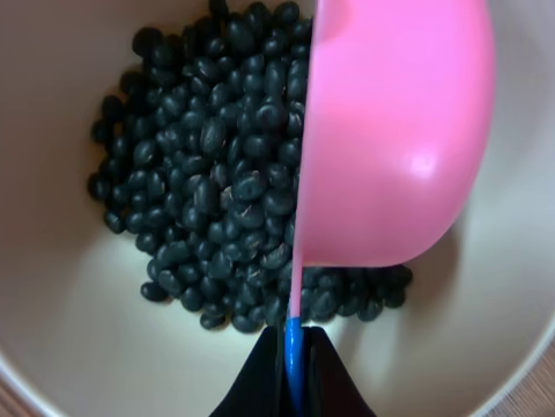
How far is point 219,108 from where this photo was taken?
135 mm

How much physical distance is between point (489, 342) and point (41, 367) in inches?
4.87

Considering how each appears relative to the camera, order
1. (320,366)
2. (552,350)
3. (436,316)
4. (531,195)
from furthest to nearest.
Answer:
(552,350)
(436,316)
(531,195)
(320,366)

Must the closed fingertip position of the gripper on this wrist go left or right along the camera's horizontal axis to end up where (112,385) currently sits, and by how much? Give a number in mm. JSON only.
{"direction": "left", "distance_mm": 53}

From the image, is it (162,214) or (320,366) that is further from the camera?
(162,214)

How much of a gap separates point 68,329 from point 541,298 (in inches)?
5.33

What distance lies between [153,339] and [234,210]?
54 millimetres

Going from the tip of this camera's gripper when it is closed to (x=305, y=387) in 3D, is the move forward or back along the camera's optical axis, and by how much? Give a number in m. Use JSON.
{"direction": "back", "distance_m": 0.021}

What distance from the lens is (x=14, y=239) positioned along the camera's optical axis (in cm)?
11.2

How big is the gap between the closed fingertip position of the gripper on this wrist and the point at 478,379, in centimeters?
5.2

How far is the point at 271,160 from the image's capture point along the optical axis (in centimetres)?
13.4

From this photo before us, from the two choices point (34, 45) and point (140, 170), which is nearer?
point (34, 45)

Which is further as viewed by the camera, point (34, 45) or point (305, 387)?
point (34, 45)

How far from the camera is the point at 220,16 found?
0.136 meters

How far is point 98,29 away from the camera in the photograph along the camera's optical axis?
0.121 m

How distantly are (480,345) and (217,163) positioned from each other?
102 mm

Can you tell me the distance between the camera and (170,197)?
137mm

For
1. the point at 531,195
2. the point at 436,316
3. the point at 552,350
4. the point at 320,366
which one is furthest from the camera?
the point at 552,350

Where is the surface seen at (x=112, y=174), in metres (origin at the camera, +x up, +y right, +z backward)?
(0.012, -0.060, -0.140)

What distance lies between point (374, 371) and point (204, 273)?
71mm

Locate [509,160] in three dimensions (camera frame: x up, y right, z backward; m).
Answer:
(0.014, 0.069, -0.108)

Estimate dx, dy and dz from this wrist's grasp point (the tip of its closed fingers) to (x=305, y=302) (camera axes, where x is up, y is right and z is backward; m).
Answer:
(-0.002, 0.007, -0.050)

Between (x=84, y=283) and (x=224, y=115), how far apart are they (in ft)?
0.246

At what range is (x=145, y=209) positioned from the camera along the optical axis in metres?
0.141

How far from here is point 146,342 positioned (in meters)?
0.132

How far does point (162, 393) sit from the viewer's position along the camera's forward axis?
0.118 meters

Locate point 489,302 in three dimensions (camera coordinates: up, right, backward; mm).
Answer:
(-29, 64, -110)
